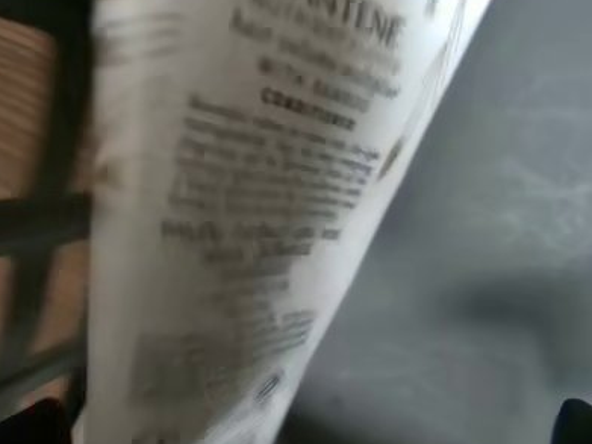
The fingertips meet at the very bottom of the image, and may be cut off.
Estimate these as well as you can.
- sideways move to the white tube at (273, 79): left by 0.3 centimeters
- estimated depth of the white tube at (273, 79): 6.1 centimeters
